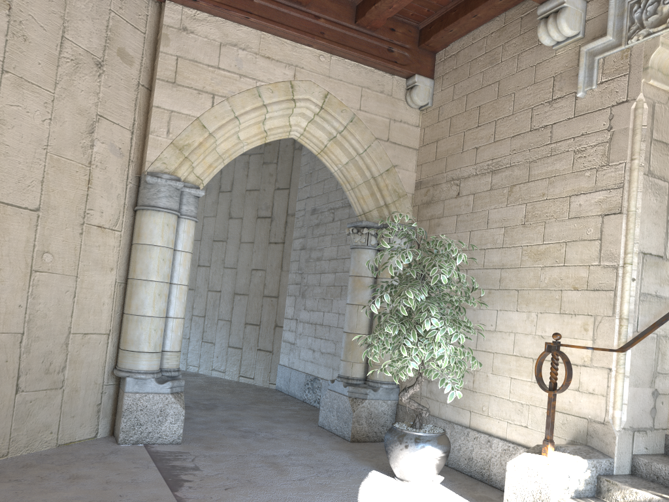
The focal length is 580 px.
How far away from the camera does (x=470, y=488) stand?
3.49 meters

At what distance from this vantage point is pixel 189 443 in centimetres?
389

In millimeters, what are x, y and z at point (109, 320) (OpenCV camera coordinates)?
(-1476, 279, 3796)

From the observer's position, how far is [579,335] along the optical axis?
316 cm

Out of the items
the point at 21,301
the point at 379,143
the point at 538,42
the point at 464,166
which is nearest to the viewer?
the point at 21,301

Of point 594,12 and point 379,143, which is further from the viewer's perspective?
point 379,143

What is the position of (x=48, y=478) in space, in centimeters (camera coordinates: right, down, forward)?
(-143, 100, 290)

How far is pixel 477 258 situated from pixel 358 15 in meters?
2.04

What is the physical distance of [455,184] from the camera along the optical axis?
4297mm

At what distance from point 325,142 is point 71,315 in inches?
89.5

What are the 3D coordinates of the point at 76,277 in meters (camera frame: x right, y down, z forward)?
(-1.57, 0.00, 3.51)

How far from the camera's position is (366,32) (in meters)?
4.44

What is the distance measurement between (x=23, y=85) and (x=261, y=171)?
4413mm

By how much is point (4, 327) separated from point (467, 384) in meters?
2.82

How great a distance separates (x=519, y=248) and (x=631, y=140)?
0.90m

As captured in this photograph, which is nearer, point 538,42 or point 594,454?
point 594,454

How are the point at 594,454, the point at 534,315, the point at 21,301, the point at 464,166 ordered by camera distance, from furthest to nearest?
the point at 464,166 > the point at 534,315 > the point at 21,301 > the point at 594,454

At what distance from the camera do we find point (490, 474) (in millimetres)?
3602

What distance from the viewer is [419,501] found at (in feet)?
10.3

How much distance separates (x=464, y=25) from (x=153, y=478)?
3.67m

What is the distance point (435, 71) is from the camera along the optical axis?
4709 mm

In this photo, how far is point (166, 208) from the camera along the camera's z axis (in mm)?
3812

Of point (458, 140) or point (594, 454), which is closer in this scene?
point (594, 454)
